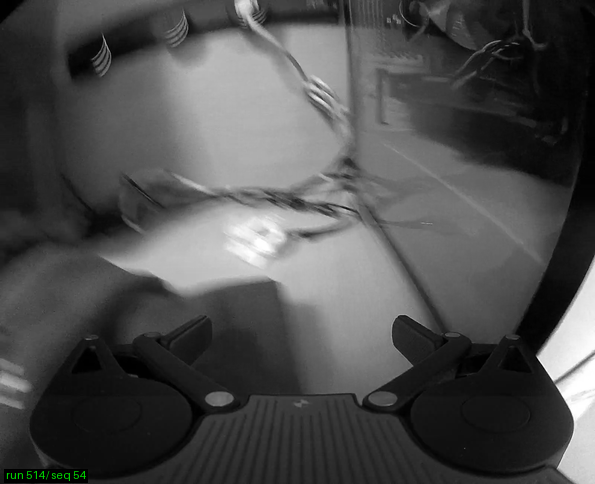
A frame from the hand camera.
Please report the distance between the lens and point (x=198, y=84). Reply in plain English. 36.3 centimeters from the camera.
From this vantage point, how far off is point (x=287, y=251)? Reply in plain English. 38.4 centimeters from the camera.
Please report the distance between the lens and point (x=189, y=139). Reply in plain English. Somewhere near 41.1 centimeters.
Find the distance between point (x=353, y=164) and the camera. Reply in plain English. Somewhere near 41.1 centimeters.
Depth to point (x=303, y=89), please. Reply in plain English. About 39.7 centimeters from the camera.
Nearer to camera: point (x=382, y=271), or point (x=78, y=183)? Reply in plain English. Looks like point (x=382, y=271).
